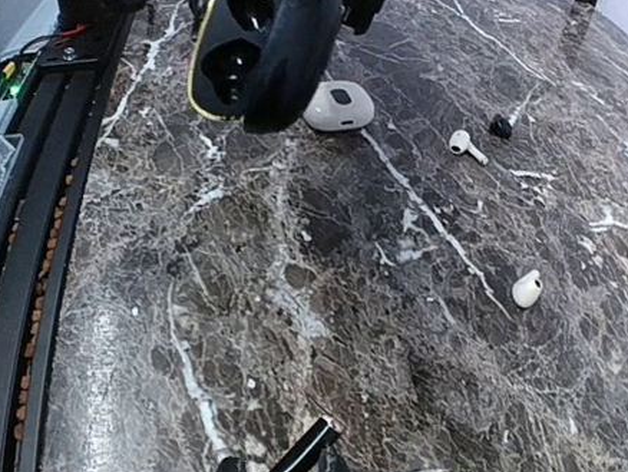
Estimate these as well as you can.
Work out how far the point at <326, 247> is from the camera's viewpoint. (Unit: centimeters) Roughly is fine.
28 cm from the camera.
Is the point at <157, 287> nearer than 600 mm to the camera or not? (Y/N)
Y
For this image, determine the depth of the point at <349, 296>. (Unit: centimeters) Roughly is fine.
Around 26 cm.
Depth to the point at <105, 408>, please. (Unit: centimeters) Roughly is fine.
Around 20 cm.
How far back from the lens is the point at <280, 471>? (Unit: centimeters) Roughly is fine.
The point at <280, 471> sits about 8 cm away.
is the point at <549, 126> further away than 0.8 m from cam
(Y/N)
N
